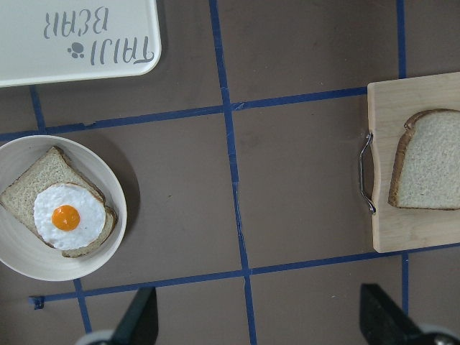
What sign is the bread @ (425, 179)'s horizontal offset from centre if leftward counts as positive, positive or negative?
negative
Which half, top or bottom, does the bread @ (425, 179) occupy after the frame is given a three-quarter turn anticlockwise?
bottom
